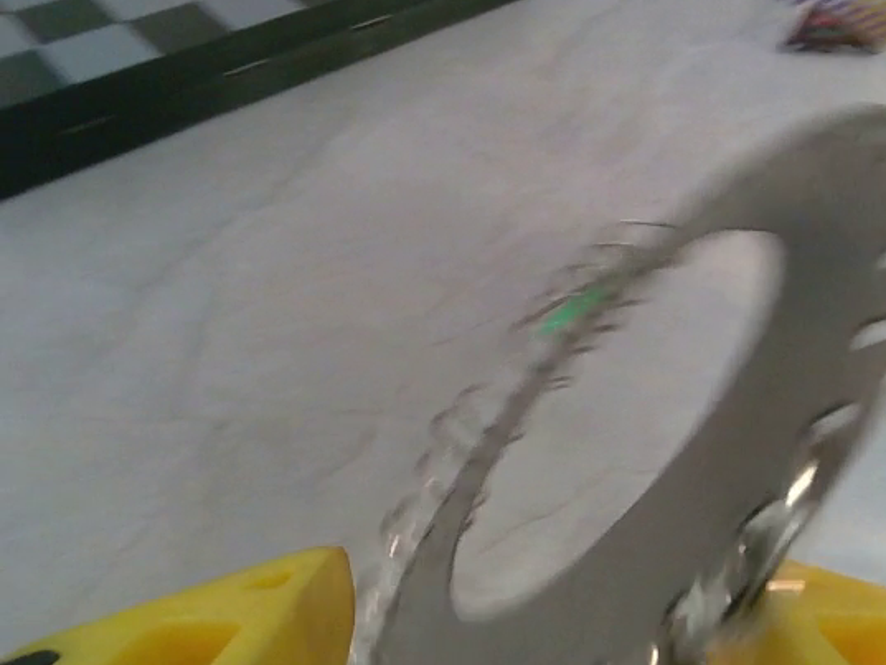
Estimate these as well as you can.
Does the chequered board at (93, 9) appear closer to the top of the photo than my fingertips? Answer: Yes.
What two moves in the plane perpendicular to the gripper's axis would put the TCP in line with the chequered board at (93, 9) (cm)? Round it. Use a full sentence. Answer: The sideways and vertical offset from the gripper's axis to the chequered board at (93, 9) is 22 centimeters to the left and 8 centimeters up.
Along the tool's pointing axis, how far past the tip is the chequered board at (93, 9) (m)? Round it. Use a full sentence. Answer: The forward distance from the fingertips along the gripper's axis to the chequered board at (93, 9) is 0.30 meters.
